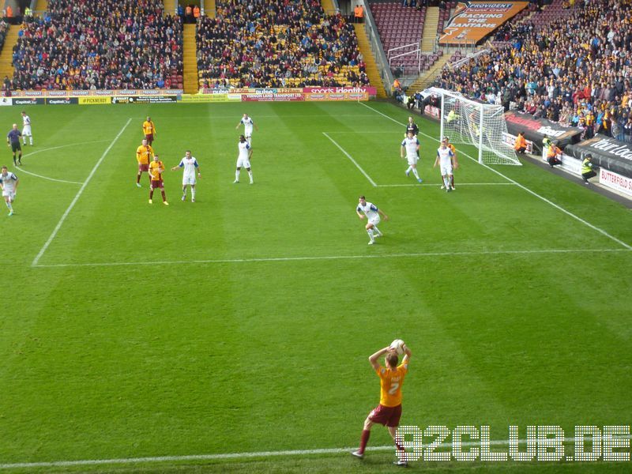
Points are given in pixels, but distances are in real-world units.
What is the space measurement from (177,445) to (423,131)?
3392 cm

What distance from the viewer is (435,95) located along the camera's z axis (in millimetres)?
52094

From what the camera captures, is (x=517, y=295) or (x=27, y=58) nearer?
(x=517, y=295)

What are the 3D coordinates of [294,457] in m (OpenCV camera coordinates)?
(-0.31, 3.15, 11.07)

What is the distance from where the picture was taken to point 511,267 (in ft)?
63.2

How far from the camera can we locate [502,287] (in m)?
17.8

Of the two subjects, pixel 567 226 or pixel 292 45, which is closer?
pixel 567 226

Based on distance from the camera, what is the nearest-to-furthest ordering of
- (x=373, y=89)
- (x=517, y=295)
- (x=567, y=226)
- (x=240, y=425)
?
(x=240, y=425), (x=517, y=295), (x=567, y=226), (x=373, y=89)

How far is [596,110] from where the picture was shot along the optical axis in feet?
123

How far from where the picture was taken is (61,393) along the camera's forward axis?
12852 mm

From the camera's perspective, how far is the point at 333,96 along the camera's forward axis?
2391 inches

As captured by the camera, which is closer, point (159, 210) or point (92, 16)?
point (159, 210)

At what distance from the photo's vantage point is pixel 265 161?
111 feet

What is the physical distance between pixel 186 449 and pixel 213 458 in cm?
49

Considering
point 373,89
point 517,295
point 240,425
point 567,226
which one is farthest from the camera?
point 373,89

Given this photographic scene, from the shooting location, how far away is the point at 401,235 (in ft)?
73.0

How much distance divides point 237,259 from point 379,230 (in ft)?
15.6

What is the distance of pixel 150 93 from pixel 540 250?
44.4 meters

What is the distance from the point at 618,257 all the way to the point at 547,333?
20.0 feet

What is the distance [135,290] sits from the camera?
17766mm

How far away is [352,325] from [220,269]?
4.78 metres

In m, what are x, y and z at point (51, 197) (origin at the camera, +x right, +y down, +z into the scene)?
(-9.18, -1.39, 26.97)

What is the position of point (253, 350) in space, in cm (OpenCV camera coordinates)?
(-116, 212, 1453)
